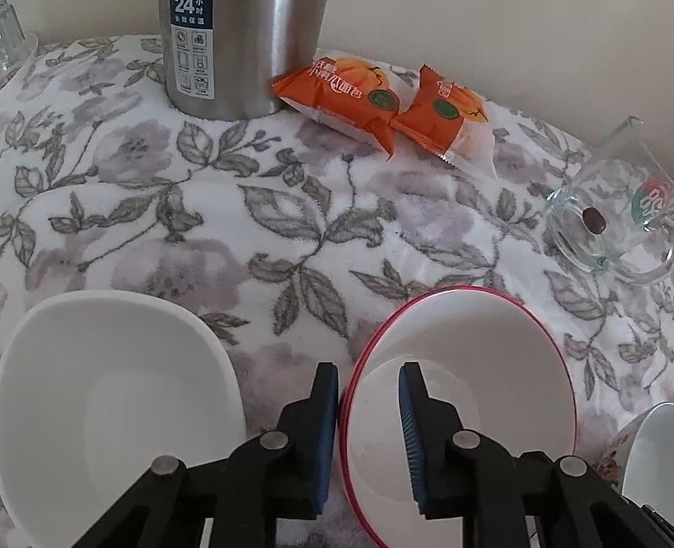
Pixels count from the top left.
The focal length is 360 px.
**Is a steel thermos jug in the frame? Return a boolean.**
True

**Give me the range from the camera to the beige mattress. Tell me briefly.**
I don't see the beige mattress anywhere in the frame.

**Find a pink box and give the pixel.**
I don't see a pink box.

